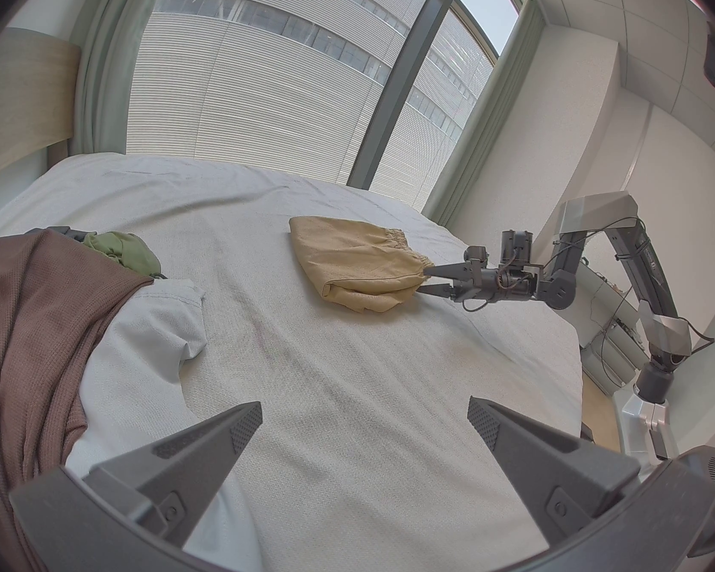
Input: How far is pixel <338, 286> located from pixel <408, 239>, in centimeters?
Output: 50.9 centimeters or so.
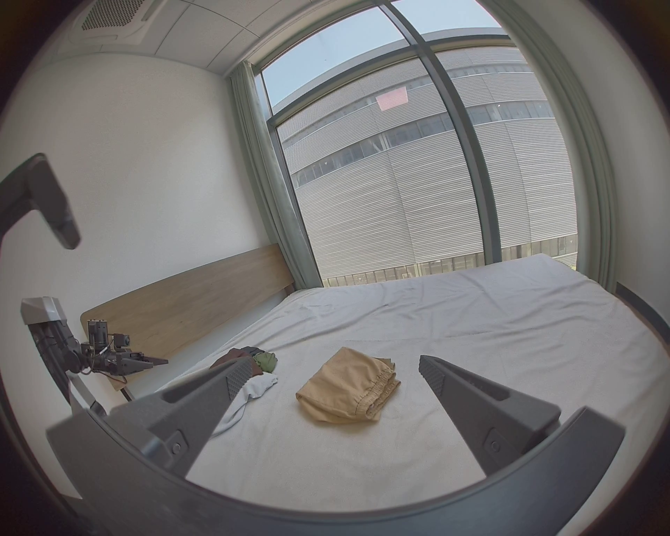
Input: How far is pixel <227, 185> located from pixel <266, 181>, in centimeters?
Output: 32.3 centimeters or so.
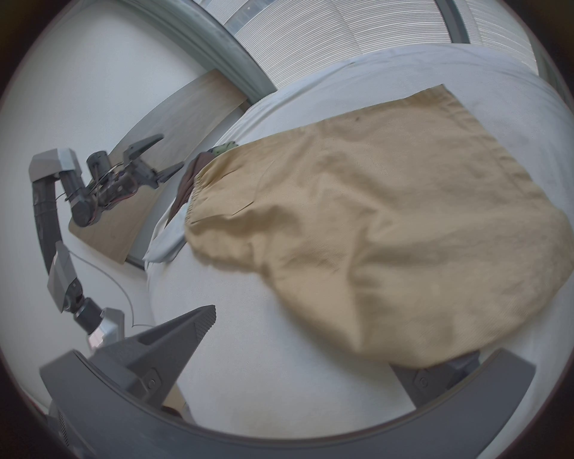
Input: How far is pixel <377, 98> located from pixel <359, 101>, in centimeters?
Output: 3.4 centimeters or so.
